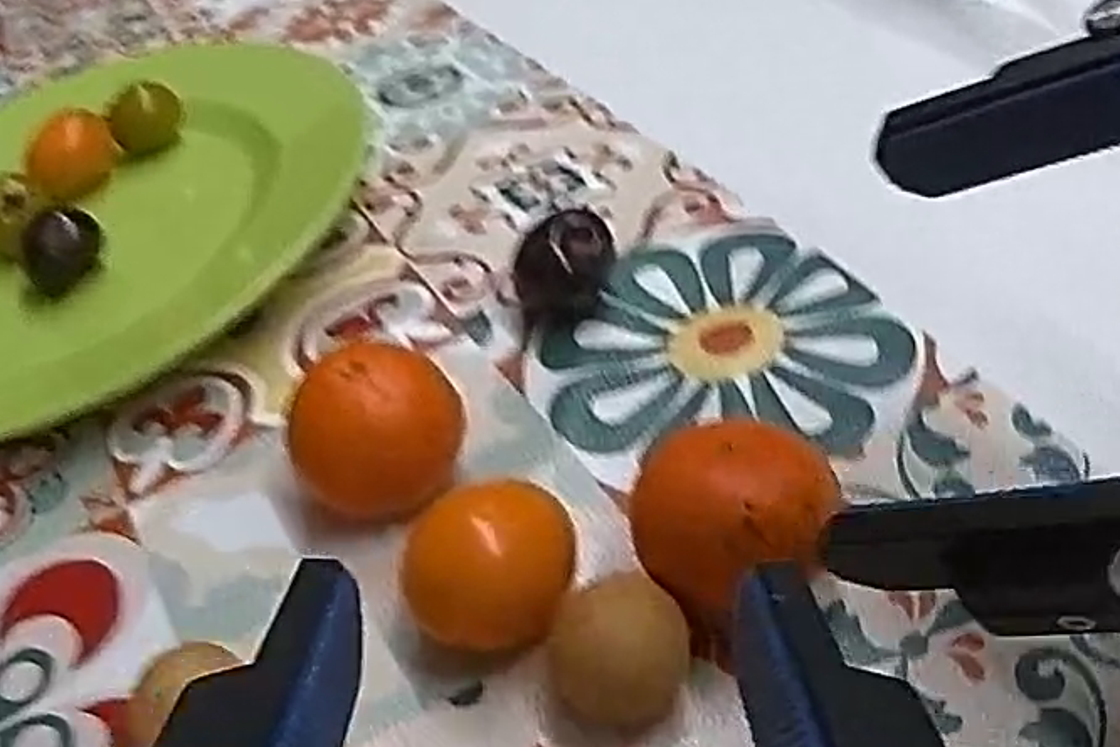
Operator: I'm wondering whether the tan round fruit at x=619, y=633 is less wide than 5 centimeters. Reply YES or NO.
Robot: YES
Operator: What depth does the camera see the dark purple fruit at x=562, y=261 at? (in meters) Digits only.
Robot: 0.258
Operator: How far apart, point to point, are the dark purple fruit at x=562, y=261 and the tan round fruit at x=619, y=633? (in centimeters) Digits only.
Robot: 10.9
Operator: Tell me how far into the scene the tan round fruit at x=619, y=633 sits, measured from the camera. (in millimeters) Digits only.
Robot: 174
